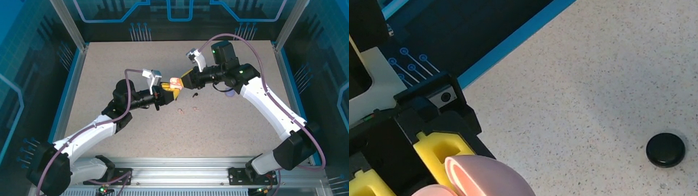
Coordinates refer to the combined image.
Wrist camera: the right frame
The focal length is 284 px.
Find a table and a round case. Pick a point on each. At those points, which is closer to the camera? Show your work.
Table: pixel (615, 62), depth ≈ 50.7 cm
Round case: pixel (665, 150), depth ≈ 37.0 cm
Depths: 37.0 < 50.7
Closer: round case
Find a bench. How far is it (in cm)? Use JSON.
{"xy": [637, 62], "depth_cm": 48.5}
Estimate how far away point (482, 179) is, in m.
0.103
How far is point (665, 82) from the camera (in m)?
0.441
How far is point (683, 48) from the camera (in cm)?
45.7
